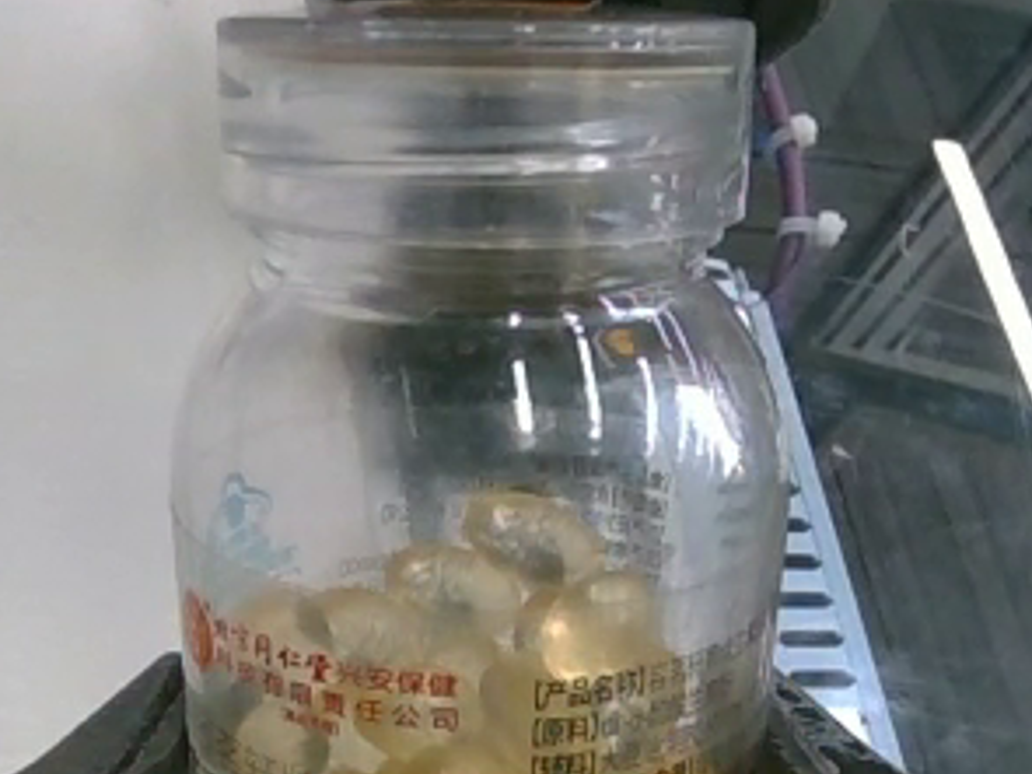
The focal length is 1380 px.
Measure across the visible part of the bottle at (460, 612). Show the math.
True span ≈ 4.6 cm
Endpoints: (183, 612), (771, 612)
Apparent span = 771 - 183 = 588 px
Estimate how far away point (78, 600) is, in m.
0.29
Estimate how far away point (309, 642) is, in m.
0.10
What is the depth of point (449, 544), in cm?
9.4
